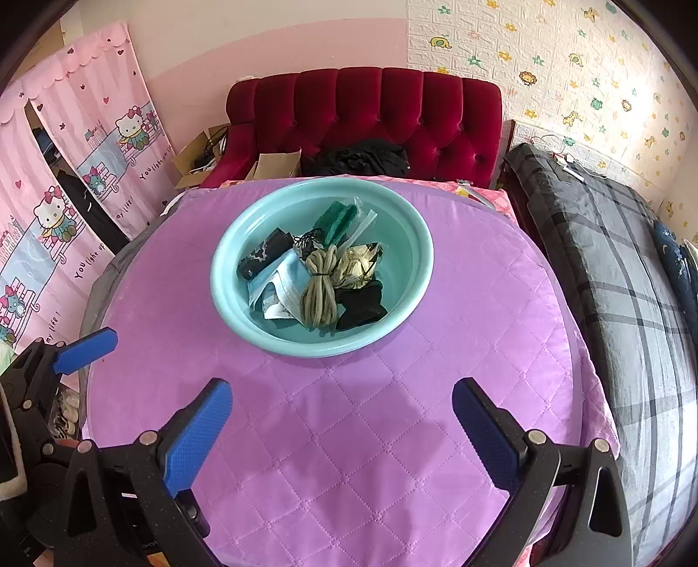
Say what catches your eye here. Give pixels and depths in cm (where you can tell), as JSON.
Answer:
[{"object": "black packet", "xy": [264, 253], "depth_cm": 32.9}, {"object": "black cloth", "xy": [362, 303], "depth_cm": 32.4}, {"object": "blue face mask", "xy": [284, 279], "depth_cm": 31.2}, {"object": "green cloth", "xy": [338, 218], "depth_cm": 30.3}, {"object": "grey plaid cover", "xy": [611, 262]}, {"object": "teal basin", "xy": [227, 257], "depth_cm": 32.5}]

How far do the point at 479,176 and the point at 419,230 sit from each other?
39.76 inches

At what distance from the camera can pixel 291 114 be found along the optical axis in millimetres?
944

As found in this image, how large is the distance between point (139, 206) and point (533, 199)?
1925mm

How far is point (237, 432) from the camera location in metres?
0.29

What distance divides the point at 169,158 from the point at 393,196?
1.63 m

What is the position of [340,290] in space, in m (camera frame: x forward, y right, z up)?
(0.333, -0.004, 0.015)

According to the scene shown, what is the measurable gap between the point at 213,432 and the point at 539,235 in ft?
3.87

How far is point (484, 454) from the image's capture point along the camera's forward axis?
0.258ft

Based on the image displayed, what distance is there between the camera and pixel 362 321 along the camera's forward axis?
0.34m

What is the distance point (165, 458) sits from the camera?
6.2 cm

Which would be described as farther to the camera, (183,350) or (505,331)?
(183,350)

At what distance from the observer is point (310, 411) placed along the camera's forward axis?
30.2 cm

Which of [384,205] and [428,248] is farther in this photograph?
[384,205]

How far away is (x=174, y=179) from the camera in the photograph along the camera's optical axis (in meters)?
1.30

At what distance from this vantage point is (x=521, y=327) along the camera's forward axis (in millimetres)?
314

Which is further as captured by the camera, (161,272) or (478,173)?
(478,173)

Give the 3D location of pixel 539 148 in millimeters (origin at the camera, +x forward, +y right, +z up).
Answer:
(919, 992, 779)
